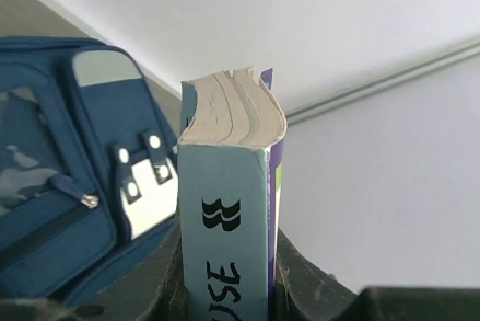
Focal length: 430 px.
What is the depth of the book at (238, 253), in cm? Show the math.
Actual size ≈ 2.0 cm
Edge pixels: (183, 253), (274, 253)
Size in pixels = 274 - 183 = 91 px
Distance = focal length * actual size / size in pixels = 430 * 2.0 / 91 = 9.5 cm
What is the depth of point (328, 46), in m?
0.78
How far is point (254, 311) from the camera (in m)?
0.09
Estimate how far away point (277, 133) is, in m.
0.09
